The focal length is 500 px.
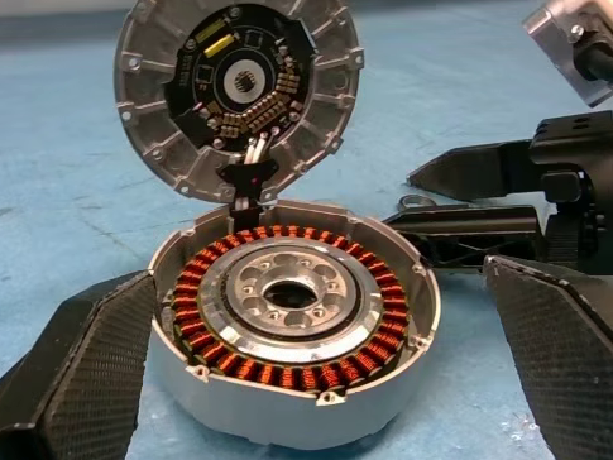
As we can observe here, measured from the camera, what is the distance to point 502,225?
0.186 metres

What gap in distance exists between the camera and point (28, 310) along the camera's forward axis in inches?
7.20

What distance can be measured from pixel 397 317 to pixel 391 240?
31mm

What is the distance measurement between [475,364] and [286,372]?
0.081 metres

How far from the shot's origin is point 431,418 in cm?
16.4

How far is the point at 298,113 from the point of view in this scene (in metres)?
0.187

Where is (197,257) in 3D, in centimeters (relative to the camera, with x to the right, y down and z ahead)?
(-3.9, 1.0, 17.6)

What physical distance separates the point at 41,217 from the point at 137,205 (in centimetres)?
4.6

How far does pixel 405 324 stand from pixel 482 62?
389 mm

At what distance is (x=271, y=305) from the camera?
158 mm

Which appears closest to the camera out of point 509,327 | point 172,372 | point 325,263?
point 509,327

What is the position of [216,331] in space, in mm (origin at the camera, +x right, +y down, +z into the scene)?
(-27, 31, 149)

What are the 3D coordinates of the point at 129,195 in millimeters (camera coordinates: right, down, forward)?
(-92, -18, 253)

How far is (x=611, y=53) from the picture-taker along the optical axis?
184 millimetres

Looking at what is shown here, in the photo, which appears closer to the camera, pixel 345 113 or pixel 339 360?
pixel 339 360

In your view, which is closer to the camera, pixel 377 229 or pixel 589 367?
pixel 589 367

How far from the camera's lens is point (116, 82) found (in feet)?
0.505

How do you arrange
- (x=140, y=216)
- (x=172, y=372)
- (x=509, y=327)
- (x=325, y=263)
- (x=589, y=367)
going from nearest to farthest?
(x=589, y=367), (x=509, y=327), (x=172, y=372), (x=325, y=263), (x=140, y=216)

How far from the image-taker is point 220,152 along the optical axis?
0.589 ft

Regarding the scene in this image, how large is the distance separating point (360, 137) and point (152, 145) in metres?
0.185

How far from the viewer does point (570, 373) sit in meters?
0.079

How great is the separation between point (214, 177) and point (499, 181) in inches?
5.58

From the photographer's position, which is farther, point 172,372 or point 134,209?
point 134,209
